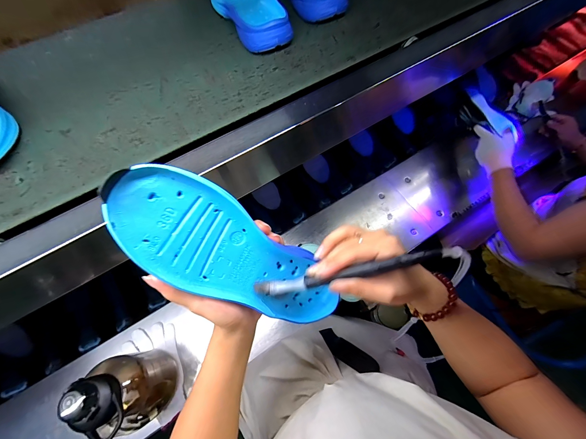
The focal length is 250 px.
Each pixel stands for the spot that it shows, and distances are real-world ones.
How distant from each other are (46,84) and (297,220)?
58.9cm

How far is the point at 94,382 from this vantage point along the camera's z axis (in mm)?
407

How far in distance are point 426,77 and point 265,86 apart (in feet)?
2.07

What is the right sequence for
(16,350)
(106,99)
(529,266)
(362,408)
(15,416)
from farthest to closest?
(529,266)
(16,350)
(15,416)
(106,99)
(362,408)

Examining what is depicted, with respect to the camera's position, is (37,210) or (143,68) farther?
(143,68)

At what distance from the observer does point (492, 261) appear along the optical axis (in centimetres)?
80.8

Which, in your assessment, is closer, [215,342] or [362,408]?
[362,408]

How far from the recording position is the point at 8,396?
0.58 m

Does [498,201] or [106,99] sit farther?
[498,201]

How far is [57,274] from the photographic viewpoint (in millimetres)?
460

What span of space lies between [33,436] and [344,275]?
2.537ft

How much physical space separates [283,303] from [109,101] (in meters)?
0.38

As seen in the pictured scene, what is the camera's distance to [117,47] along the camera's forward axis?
412 mm

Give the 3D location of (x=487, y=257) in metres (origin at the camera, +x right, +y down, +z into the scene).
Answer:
(0.639, 0.125, 0.817)

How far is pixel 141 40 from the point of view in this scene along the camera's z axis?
1.382ft

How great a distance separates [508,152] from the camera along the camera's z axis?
637 mm

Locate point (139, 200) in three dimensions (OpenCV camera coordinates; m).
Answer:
(-0.122, -0.015, 0.197)

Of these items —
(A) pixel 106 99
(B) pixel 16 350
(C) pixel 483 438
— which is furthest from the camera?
(B) pixel 16 350

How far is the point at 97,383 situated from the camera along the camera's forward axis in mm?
407

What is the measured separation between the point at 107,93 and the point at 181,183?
28.7 centimetres

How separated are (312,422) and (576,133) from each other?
116.2cm

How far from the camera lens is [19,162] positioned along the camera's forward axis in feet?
1.07

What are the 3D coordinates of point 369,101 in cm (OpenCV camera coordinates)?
(22.7, -34.8, 73.6)
